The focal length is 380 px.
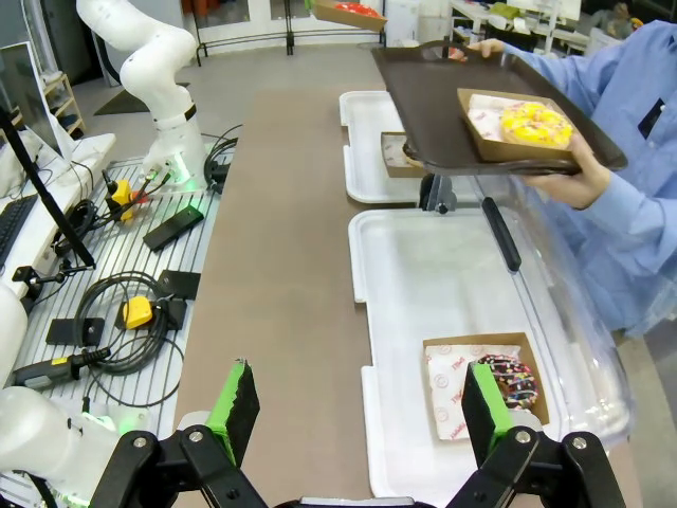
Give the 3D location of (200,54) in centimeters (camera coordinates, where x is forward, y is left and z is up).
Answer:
(367.7, 156.1, 233.8)

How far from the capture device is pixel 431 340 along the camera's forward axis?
0.472 m

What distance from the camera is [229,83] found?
3100 millimetres

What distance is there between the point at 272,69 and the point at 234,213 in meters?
3.128

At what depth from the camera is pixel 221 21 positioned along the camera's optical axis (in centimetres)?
346.8

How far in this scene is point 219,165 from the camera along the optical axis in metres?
0.970

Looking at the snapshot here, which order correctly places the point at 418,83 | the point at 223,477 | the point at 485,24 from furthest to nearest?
the point at 485,24
the point at 418,83
the point at 223,477

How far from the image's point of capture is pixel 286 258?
0.600 m

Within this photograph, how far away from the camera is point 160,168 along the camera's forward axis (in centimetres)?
91.5

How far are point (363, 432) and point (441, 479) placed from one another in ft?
0.354

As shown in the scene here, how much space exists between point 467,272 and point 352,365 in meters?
0.229

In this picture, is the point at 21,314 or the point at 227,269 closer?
the point at 21,314

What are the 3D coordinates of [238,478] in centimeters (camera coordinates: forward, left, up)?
(7.8, 2.4, -5.0)

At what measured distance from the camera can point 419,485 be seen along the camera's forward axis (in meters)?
0.366

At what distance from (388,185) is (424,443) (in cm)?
46.0

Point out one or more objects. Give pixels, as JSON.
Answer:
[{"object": "sprinkled donut", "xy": [507, 381]}]

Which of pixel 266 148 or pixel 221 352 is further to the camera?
pixel 266 148

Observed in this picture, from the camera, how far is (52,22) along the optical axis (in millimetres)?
2750
